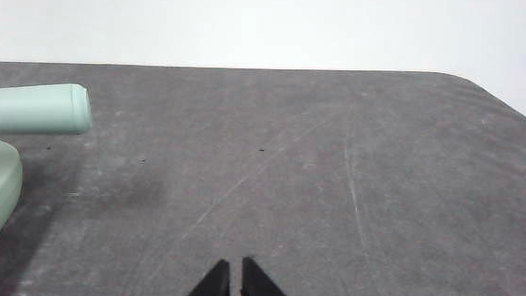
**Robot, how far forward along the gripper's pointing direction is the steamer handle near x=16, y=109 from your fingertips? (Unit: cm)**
Estimated 14.6 centimetres.

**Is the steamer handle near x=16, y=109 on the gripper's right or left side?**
For the steamer handle near x=16, y=109, it's left.

